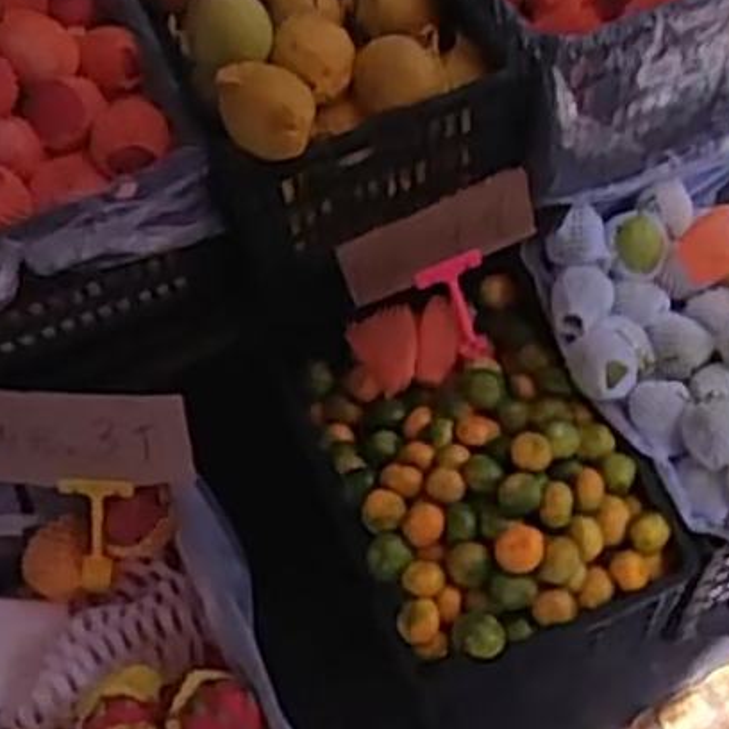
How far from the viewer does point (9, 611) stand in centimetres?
146.7

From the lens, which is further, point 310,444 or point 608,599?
point 310,444

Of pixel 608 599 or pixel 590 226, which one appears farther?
pixel 590 226

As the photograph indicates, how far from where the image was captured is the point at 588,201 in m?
1.49

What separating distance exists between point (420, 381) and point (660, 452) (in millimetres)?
305

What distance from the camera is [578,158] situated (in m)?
1.42

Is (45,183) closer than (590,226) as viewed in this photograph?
Yes

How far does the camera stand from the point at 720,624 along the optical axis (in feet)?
5.08

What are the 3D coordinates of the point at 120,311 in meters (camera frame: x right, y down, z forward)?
(-0.277, -0.061, 1.375)

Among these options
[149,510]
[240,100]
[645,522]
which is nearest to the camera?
[240,100]

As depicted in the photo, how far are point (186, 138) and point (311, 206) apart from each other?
173 millimetres

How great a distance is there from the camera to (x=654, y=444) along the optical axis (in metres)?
1.35

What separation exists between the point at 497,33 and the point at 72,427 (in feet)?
2.12

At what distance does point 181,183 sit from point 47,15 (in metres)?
0.31

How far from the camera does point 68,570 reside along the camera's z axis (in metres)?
1.49

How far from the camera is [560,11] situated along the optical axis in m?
1.33

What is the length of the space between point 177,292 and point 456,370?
34.7 centimetres

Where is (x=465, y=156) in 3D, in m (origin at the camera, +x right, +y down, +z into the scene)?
(0.115, -0.238, 1.344)

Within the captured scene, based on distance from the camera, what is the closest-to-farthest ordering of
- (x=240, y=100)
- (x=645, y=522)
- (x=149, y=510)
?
(x=240, y=100), (x=645, y=522), (x=149, y=510)

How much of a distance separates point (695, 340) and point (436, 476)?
367mm

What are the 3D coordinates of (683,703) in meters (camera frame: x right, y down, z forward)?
(0.404, 0.428, 1.501)

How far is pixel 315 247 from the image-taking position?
1.38 m

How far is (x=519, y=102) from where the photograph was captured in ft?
4.29
